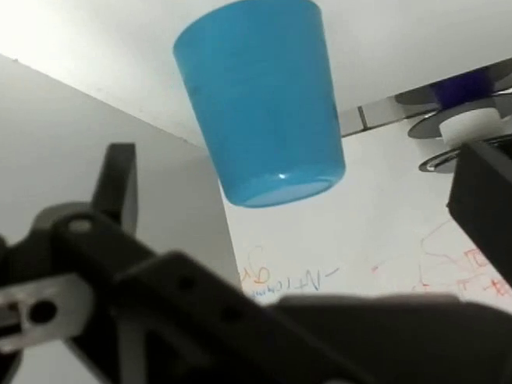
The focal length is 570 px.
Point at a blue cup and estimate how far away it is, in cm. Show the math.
Position in the image: (265, 102)
Endpoints: (241, 0), (276, 206)
Apparent size = sqrt((276 - 241)^2 + (206 - 0)^2) = 209 px
Real size: about 10.2 cm
Depth = focal length * real size / apparent size = 570 * 10.2 / 209 = 27.8 cm
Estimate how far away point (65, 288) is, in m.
0.103
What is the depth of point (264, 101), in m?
0.275
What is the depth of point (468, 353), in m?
0.082
